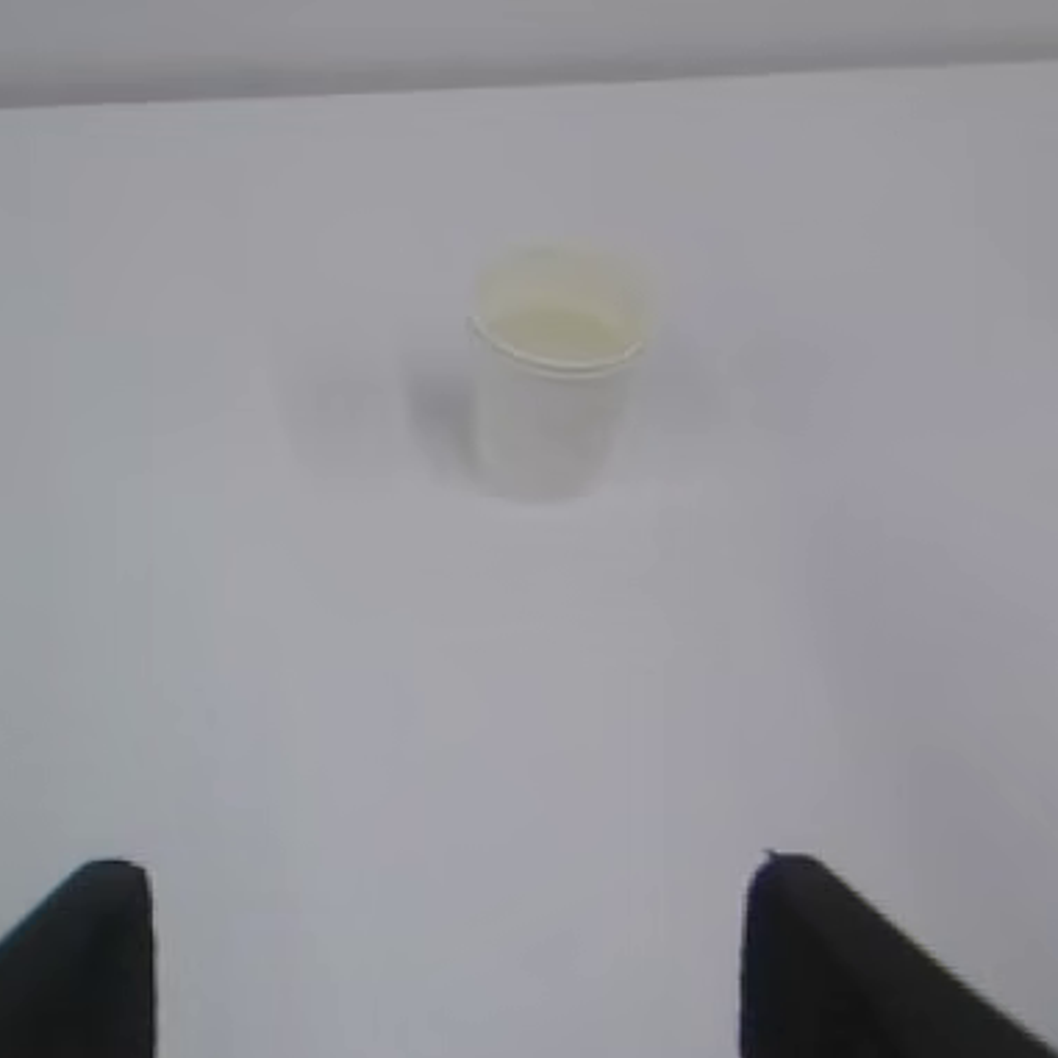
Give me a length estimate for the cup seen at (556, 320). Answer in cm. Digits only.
9.6
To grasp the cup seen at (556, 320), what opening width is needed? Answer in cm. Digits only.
5.8
